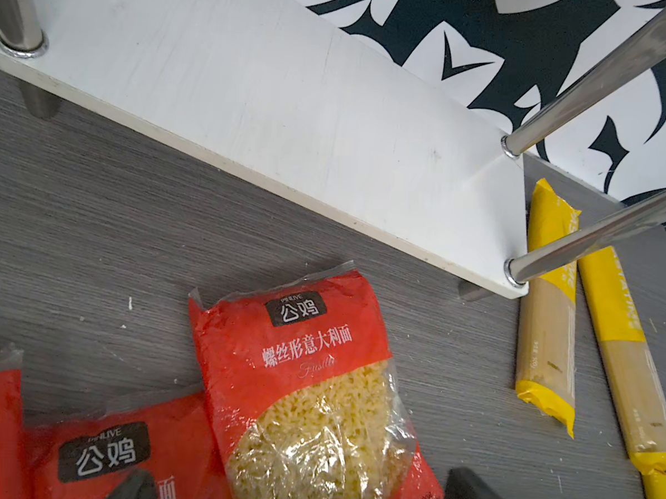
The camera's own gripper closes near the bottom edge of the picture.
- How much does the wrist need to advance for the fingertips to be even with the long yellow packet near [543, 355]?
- 283 mm
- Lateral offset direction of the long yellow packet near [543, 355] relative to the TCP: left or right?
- right
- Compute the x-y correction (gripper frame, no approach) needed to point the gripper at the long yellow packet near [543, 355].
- right 286 mm, then down 178 mm
